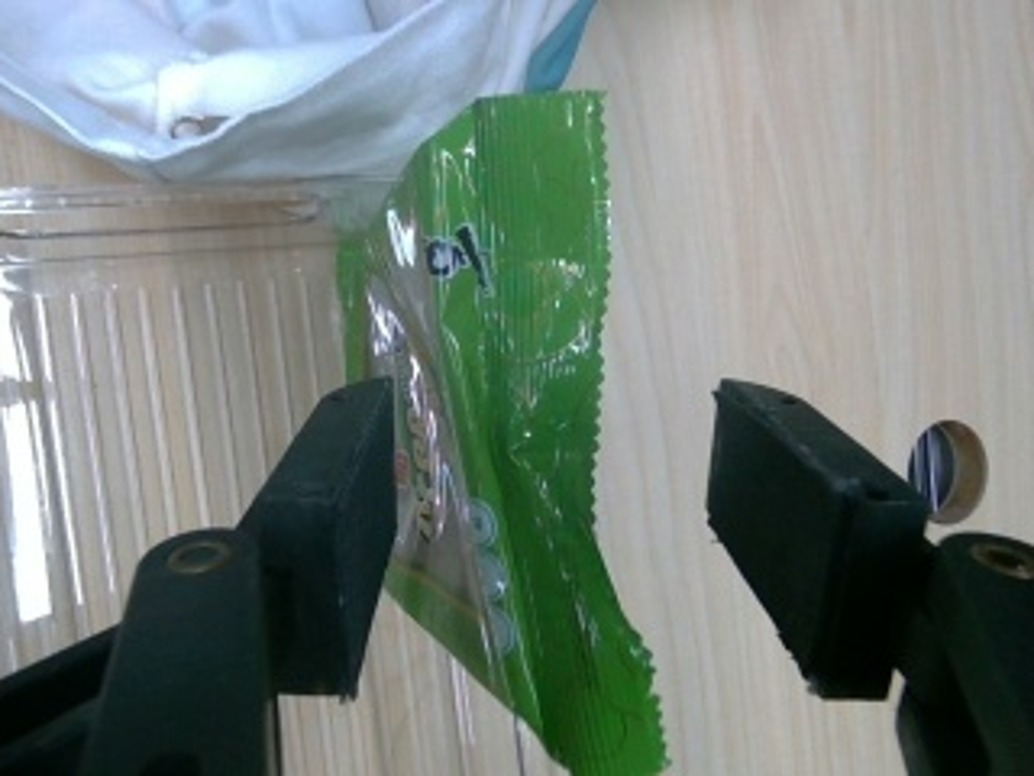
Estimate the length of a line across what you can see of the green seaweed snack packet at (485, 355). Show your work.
Actual span ≈ 10.4 cm
Opposite edges: (462, 117), (522, 716)
Span in the image = √((522 - 462)² + (716 - 117)²) = 602 px
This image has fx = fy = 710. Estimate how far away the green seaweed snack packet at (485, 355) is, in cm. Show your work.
Distance = focal length × actual span / span in the image = 710 × 10.4 / 602 = 12.3 cm
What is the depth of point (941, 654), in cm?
6.4
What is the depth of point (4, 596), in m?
0.222
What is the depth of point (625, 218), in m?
0.283
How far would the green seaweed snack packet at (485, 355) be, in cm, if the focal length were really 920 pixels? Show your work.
Distance = focal length × actual span / span in the image = 920 × 10.4 / 602 = 15.9 cm
